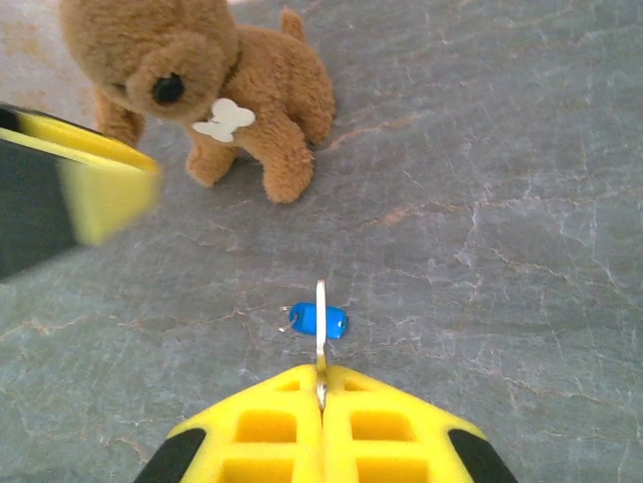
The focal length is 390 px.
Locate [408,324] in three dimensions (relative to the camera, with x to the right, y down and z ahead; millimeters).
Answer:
(55, 57, 258)

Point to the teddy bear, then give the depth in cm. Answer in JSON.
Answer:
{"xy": [217, 79], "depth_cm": 27.9}

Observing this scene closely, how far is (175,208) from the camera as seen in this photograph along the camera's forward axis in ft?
1.49

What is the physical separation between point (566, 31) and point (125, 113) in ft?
1.22

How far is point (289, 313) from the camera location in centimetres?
30.1

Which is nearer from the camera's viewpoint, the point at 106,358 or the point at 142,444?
the point at 142,444

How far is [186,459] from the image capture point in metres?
0.06

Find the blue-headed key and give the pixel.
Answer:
(319, 321)

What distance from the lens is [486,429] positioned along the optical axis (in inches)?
8.25

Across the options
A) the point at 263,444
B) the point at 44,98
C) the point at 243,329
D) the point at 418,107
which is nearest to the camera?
the point at 263,444

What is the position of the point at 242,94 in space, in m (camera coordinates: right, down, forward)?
(-0.067, -0.116, 0.315)

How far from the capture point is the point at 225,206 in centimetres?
41.1

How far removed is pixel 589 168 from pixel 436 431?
25.6 centimetres

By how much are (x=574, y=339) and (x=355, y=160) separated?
0.722 ft

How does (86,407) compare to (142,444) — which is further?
(86,407)

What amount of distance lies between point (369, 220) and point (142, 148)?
41.4cm

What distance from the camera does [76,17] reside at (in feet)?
0.82

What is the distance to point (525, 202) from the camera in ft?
0.86

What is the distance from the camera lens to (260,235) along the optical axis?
14.34 inches
